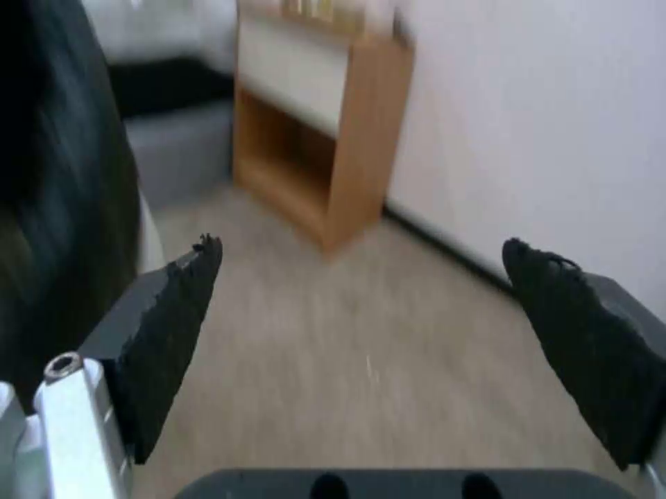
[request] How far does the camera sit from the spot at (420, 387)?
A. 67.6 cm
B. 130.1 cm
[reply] A
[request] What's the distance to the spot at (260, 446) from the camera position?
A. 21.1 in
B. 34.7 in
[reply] A
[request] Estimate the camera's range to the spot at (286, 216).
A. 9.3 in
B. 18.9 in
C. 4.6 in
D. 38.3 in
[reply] D
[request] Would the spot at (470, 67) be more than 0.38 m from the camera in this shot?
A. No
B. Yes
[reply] B
